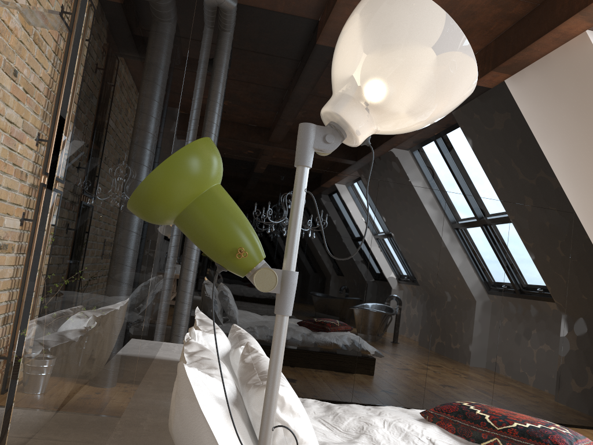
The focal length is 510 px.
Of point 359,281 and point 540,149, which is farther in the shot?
point 540,149

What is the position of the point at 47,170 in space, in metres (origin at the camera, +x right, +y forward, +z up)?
(-1.72, 3.56, 0.36)

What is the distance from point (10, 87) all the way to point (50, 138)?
0.58 m

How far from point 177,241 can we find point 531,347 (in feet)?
11.5

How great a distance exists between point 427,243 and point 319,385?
5.24 feet

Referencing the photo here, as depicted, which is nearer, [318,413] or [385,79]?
[385,79]

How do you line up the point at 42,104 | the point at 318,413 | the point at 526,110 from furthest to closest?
1. the point at 526,110
2. the point at 42,104
3. the point at 318,413

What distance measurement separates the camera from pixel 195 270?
13.6ft

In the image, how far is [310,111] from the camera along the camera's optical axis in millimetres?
4615

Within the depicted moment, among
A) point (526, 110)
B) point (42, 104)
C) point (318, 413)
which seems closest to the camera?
point (318, 413)

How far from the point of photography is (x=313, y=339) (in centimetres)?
447

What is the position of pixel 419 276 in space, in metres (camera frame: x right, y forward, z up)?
(1.12, 4.67, -0.49)

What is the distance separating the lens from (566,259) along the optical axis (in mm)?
4925

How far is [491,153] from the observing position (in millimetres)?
4878

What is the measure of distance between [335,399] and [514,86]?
3339 mm

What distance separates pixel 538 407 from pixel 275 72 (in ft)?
12.8

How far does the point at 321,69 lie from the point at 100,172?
3978 mm

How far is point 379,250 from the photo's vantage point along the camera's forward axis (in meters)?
4.63

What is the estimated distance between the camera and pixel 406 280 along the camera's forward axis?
15.2 ft

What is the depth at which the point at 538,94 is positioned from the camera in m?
4.64

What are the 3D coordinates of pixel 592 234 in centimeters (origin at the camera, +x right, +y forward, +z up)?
(284, 493, -11)

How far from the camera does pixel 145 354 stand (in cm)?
228
